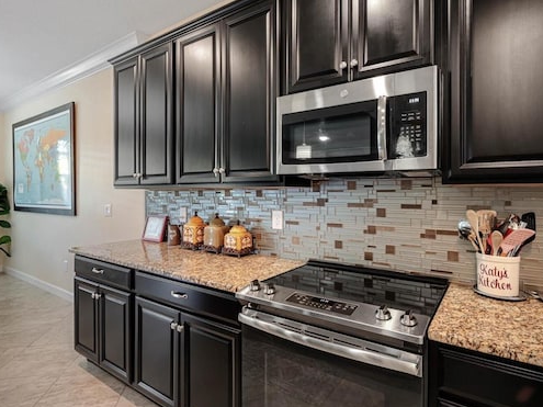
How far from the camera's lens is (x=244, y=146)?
6.09 feet

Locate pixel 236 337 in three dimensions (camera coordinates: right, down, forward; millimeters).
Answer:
(-155, 601, 1500)

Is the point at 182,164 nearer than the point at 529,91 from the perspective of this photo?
No

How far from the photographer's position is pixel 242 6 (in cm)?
182

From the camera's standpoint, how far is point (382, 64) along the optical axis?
1.33 metres

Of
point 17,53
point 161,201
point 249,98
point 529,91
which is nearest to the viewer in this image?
point 529,91

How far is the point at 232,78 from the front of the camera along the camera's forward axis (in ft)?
6.24

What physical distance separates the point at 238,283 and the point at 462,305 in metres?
0.92

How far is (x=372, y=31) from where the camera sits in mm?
1354

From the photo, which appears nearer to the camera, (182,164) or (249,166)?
(249,166)

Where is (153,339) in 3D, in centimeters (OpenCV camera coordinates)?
(-66, 77, 190)

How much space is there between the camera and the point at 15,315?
12.2 ft

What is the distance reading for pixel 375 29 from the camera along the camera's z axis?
134 cm

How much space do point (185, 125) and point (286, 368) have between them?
1.57 meters

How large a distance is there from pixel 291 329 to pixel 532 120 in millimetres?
1115

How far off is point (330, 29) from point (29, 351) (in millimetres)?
3361

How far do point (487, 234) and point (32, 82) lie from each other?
531 centimetres

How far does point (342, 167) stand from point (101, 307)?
72.6 inches

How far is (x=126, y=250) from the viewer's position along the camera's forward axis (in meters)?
2.39

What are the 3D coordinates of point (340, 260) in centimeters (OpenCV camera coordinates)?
(40, 32, 186)

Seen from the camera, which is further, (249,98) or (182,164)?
(182,164)

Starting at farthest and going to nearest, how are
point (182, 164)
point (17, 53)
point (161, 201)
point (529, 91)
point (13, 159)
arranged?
1. point (13, 159)
2. point (17, 53)
3. point (161, 201)
4. point (182, 164)
5. point (529, 91)

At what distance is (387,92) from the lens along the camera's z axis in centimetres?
129
